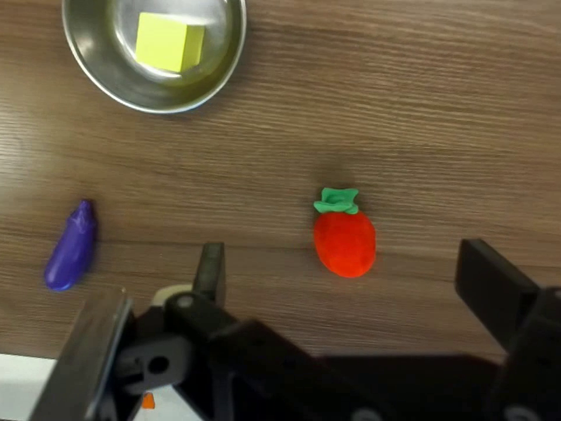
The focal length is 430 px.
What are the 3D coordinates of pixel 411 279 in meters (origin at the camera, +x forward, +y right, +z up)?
(0.395, 0.120, -0.063)

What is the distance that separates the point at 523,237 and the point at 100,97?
1.225ft

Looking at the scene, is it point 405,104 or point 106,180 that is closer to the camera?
point 405,104

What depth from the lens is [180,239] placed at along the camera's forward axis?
390 mm

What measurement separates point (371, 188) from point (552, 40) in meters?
0.164

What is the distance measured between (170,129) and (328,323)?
0.767 feet

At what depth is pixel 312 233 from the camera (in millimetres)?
381

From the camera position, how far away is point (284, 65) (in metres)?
0.328

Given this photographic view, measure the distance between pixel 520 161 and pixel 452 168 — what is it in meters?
0.052

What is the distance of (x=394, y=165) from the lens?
0.354 meters

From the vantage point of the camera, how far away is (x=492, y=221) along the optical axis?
0.370m

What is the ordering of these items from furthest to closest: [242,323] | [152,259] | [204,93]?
[152,259]
[204,93]
[242,323]

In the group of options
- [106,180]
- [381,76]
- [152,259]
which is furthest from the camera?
[152,259]

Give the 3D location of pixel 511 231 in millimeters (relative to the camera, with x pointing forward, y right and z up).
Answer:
(373, 197, -18)

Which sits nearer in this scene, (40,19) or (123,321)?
(123,321)

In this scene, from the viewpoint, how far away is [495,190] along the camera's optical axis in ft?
1.178

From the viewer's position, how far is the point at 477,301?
14.8 cm

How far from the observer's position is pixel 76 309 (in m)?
0.427

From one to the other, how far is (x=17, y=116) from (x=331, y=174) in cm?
26.7

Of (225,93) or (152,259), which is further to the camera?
(152,259)

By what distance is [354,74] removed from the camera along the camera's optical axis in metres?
0.328

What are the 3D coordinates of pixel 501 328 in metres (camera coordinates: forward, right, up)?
(0.134, 0.068, -0.037)

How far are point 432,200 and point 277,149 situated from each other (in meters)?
0.137
